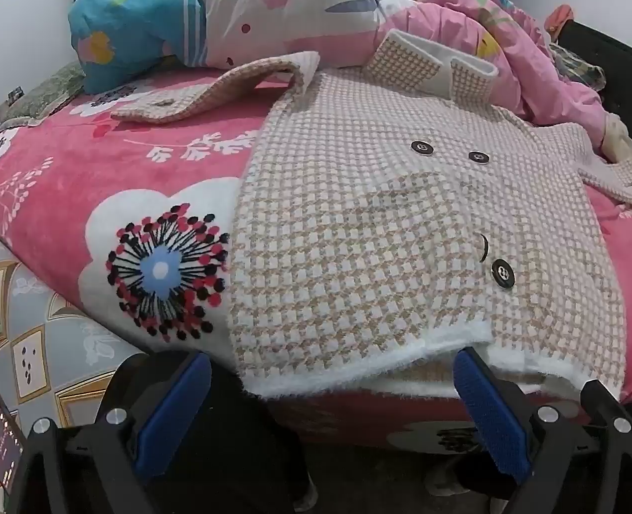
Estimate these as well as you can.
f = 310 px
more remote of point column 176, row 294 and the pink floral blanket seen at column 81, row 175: the pink floral blanket seen at column 81, row 175
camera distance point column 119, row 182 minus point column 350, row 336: 9.3 cm
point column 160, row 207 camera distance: 27.7 cm
